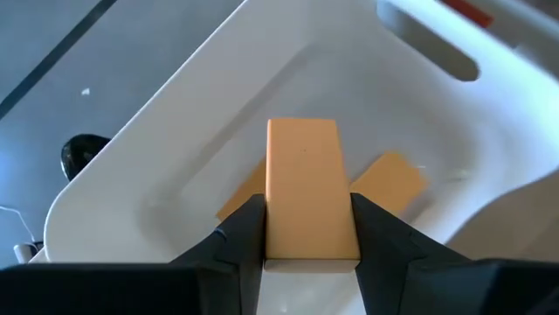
From the viewpoint of this photo, the white bin near (175, 149) is 17.0 cm away.
The smooth orange bar near (301, 190) is at a depth of 9.7 cm.
In this image, the spot at pixel (297, 177) is behind the spot at pixel (154, 283) by roughly 6.5 cm.
The extra depth of the spot at pixel (423, 155) over the spot at pixel (178, 73) is 4.5 cm.
The photo places the spot at pixel (83, 240) at a depth of 14.1 cm.
Taking depth into account, the smooth orange bar near (301, 190) and the white bin near (175, 149) are 10.3 cm apart.
The distance of the spot at pixel (154, 283) from the spot at pixel (116, 146) is about 11.9 cm.
In terms of distance to the camera, between the spot at pixel (116, 146) and the spot at pixel (145, 170) the larger belongs to the spot at pixel (145, 170).
